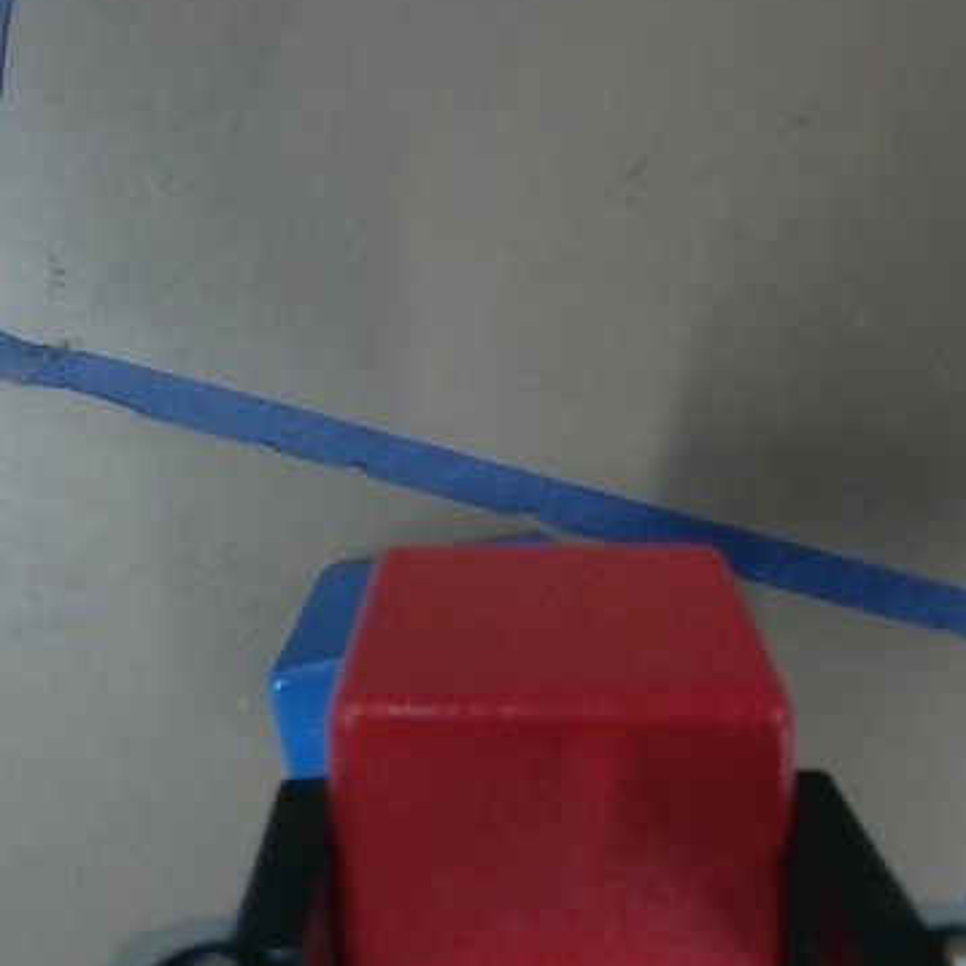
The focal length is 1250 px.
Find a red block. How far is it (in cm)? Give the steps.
Pixel: (565, 767)
Edge pixels: (330, 793), (791, 793)
Apparent size = 791 - 330 = 461 px
True size ≈ 4.9 cm
Depth = focal length × true size / apparent size = 1250 × 4.9 / 461 = 13.3 cm
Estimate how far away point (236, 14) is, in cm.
23.3
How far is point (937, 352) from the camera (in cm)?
23.8
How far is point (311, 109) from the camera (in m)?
0.236
